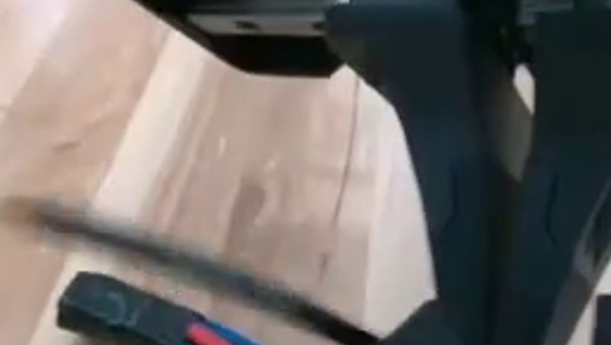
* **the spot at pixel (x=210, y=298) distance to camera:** 23 centimetres.
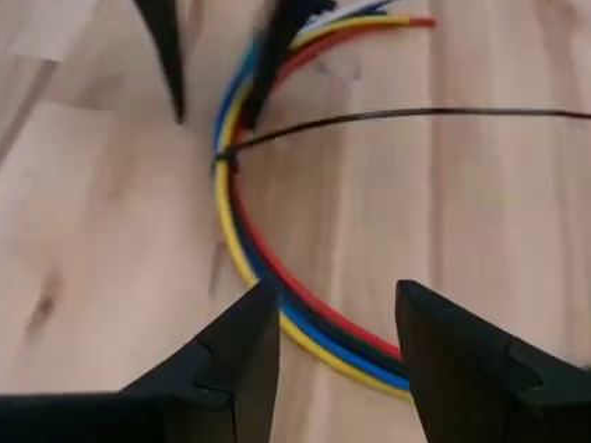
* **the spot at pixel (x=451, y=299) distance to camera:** 22 centimetres.
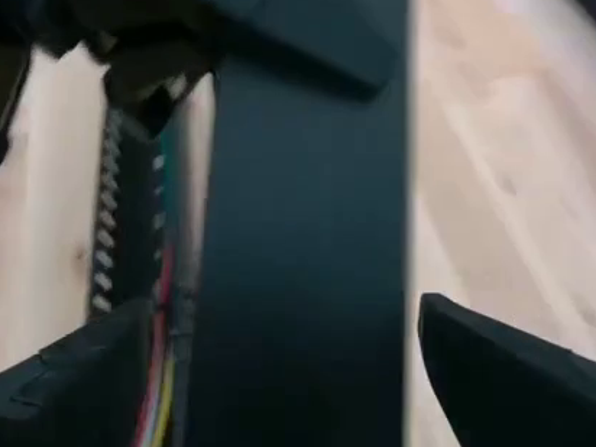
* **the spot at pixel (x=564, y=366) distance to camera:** 8 centimetres.
